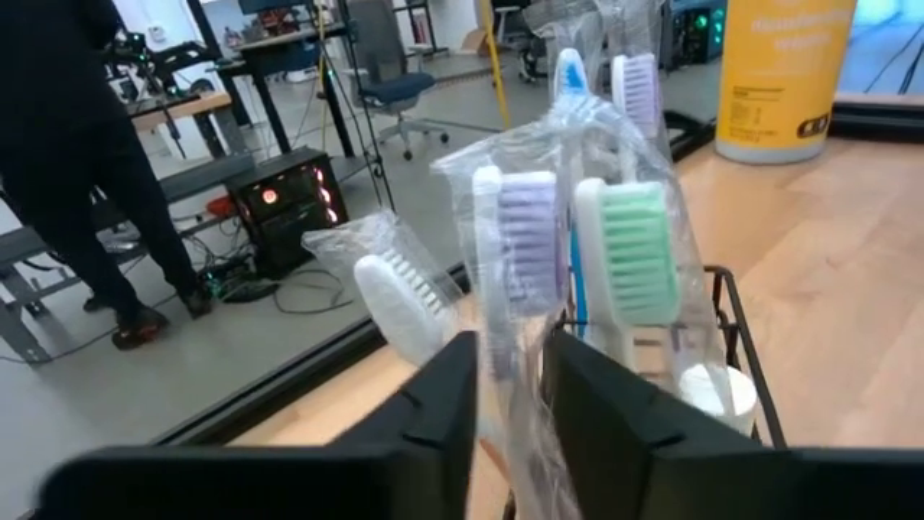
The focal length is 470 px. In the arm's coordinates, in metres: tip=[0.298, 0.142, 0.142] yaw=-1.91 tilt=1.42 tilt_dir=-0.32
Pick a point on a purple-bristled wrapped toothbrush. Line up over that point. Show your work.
Purple-bristled wrapped toothbrush: pixel (527, 247)
Going straight down, the gripper lands at: (509, 346)
Gap right in the image ≈ 0.006 m
Gap up in the image ≈ -0.002 m
Image right, in the arm's axes = (cos(yaw), sin(yaw)) = (cos(-1.91), sin(-1.91)) = (-0.333, -0.943)
Image up, in the arm's axes = (-sin(yaw), cos(yaw)) = (0.943, -0.333)
Move = gap right × image right + gap up × image up = 0.006 × (-0.333, -0.943) + (-0.002) × (0.943, -0.333) = (-0.004, -0.005) m
Goal = tip + move = (0.298, 0.142) + (-0.004, -0.005) = (0.294, 0.137) m
Distance to move = √((-0.004)² + (-0.005)²) = 0.006 m
Lined up to begin with (within 0.02 m)? 0.006 < 0.02, so yes
